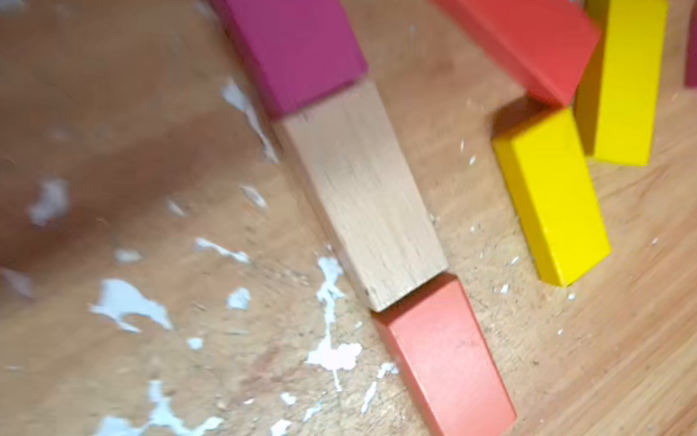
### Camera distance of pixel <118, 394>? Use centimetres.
Approx. 17.2 cm

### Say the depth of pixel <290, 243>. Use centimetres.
Approx. 18.4 cm

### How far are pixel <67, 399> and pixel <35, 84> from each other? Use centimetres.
Approx. 7.5 cm

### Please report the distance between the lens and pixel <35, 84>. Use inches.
Approx. 6.5 in

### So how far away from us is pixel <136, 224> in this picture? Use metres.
Approx. 0.171 m

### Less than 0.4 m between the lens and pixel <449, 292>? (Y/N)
Y

